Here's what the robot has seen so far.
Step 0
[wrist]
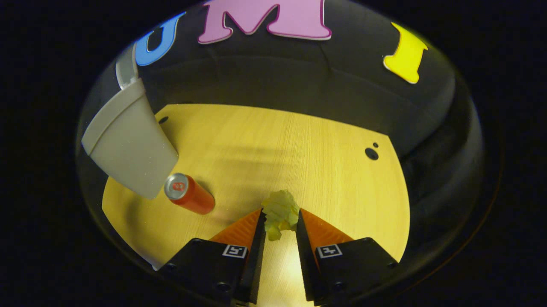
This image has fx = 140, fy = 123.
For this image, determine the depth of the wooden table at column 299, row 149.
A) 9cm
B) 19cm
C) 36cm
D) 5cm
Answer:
C
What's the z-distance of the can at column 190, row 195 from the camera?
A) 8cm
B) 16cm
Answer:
B
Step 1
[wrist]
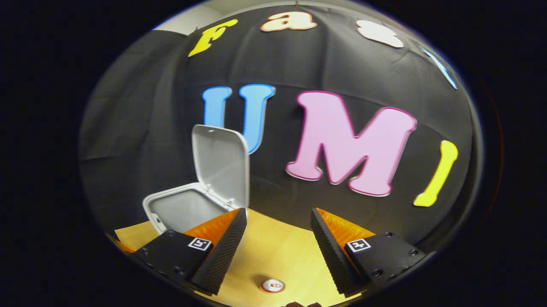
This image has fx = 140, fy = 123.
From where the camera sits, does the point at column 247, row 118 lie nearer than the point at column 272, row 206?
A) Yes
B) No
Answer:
A
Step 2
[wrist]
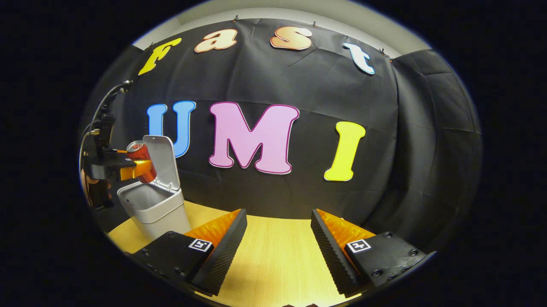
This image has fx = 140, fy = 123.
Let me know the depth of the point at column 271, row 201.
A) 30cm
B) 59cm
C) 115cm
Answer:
B
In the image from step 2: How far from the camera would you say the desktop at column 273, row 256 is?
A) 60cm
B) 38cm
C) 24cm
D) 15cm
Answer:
B
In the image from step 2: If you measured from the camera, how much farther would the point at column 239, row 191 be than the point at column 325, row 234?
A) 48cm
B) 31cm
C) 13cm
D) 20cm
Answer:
A
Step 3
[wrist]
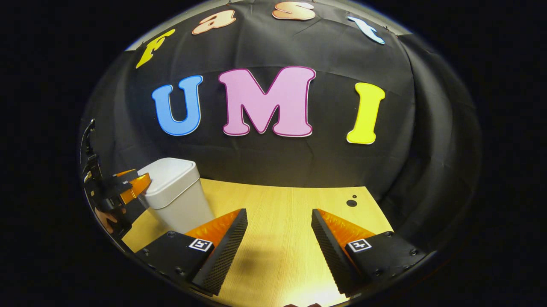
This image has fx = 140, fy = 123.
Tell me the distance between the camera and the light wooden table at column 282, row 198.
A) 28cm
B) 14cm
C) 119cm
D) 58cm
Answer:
D
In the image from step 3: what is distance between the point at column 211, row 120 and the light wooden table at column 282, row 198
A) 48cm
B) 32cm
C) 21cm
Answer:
A
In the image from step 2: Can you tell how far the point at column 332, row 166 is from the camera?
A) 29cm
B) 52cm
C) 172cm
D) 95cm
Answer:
B
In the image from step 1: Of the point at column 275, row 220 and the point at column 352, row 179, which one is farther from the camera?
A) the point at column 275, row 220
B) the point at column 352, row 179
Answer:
A
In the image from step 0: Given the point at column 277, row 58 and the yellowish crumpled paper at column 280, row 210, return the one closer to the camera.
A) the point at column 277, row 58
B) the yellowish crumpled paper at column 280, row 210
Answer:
B
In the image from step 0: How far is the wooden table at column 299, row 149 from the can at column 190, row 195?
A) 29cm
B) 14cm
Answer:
A
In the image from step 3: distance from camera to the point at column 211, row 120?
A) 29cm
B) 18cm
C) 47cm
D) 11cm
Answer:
C
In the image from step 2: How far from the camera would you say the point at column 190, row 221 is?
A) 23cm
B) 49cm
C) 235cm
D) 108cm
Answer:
B
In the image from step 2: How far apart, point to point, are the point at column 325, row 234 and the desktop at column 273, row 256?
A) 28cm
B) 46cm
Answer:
B
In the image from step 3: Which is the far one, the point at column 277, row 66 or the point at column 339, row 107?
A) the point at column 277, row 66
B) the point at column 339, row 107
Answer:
B
